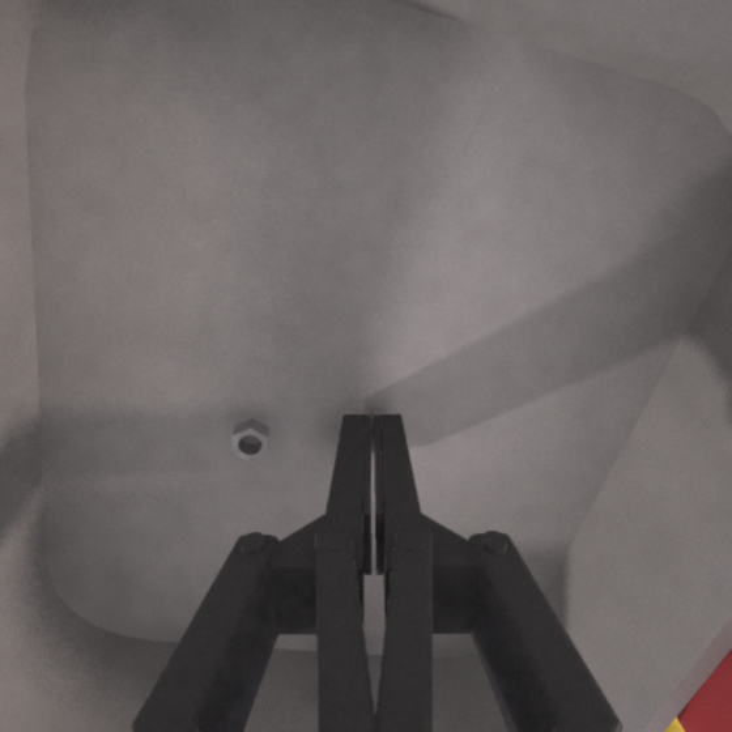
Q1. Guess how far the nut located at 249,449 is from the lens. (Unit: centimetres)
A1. About 14 cm

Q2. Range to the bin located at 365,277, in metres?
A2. About 0.13 m

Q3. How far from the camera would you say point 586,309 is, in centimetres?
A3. About 13 cm

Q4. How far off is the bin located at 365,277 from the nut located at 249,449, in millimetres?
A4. About 58 mm

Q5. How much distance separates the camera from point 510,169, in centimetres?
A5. About 12 cm

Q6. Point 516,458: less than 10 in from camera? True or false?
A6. True

